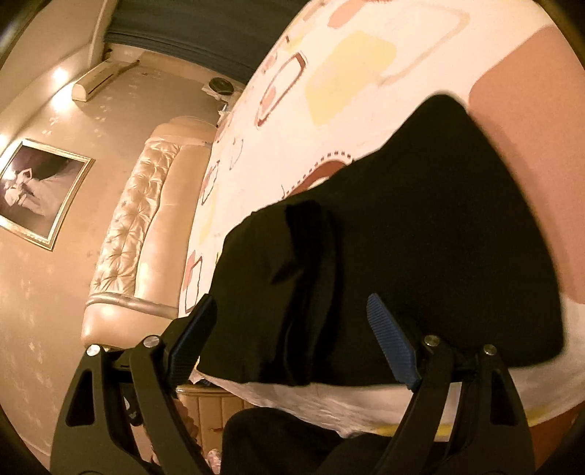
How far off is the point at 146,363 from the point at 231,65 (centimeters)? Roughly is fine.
327
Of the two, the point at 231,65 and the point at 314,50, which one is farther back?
point at 231,65
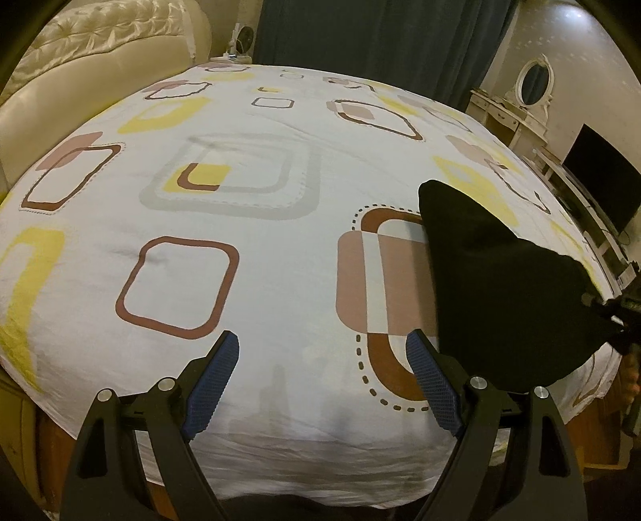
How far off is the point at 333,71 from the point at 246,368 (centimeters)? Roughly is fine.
304
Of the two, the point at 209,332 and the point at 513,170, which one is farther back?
point at 513,170
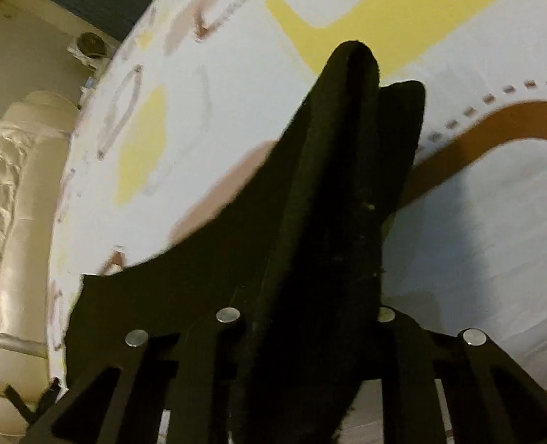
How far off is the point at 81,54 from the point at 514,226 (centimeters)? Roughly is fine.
310
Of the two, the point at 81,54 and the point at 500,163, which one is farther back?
point at 81,54
